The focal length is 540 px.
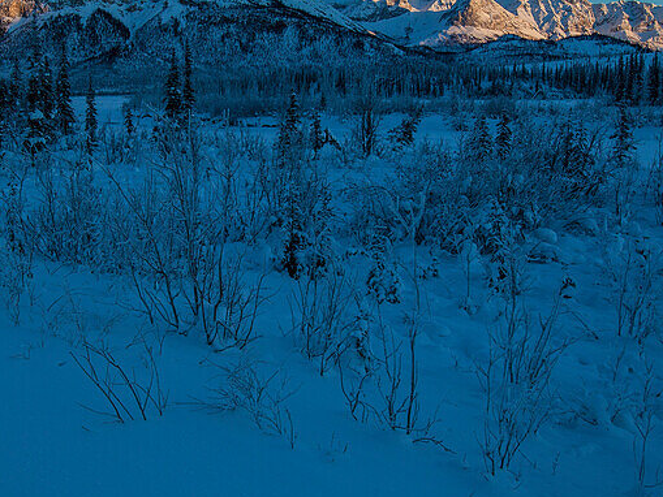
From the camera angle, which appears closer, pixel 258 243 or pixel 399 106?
pixel 258 243

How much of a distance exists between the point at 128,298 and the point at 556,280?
442 cm

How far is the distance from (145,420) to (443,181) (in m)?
6.46

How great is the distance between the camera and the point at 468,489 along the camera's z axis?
2.41 metres

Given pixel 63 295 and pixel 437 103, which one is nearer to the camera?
pixel 63 295

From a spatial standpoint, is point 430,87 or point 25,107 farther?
point 430,87

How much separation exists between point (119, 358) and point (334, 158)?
11.3 meters

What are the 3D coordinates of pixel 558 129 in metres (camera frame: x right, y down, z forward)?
(3.92, -2.17, 10.44)

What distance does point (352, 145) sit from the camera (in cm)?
1647

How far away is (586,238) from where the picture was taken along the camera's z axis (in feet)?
25.4

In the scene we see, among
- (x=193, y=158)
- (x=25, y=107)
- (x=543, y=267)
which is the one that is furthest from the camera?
(x=25, y=107)

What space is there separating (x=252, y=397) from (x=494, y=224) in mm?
4869

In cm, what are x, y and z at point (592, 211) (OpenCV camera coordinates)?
(366, -57, 862)

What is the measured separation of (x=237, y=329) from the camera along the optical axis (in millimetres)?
3649

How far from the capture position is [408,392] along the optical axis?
3303 millimetres

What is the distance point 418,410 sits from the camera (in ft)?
10.1

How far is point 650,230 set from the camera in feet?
27.0

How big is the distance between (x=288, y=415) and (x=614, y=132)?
1623 cm

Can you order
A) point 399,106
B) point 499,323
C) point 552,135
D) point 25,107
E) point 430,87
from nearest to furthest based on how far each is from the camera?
point 499,323 → point 552,135 → point 25,107 → point 399,106 → point 430,87

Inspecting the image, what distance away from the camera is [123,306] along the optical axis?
159 inches

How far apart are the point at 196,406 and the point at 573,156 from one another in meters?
9.03

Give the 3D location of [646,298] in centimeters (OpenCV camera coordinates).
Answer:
(267, 42, 530)

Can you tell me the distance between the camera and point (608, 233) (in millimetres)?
7678
